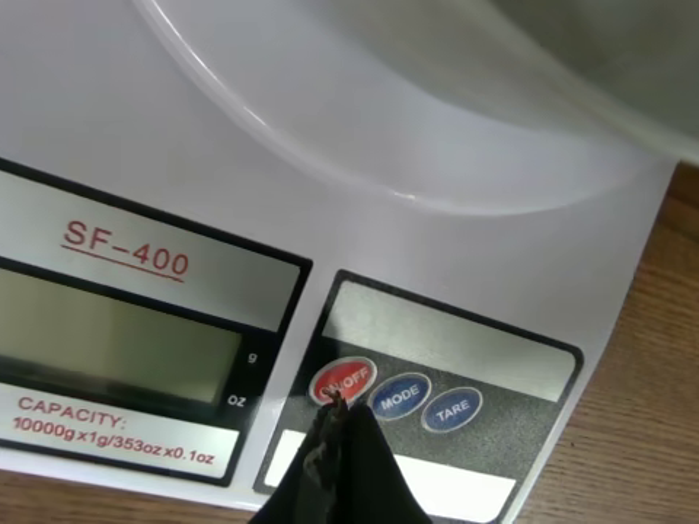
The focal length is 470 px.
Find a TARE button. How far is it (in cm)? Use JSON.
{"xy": [452, 408], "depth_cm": 11.4}
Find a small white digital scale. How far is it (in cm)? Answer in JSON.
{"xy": [147, 283], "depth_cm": 9.2}
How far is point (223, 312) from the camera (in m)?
0.096
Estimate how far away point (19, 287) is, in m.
0.087
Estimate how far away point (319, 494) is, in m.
0.060
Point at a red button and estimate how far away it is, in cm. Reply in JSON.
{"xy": [348, 376], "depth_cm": 10.6}
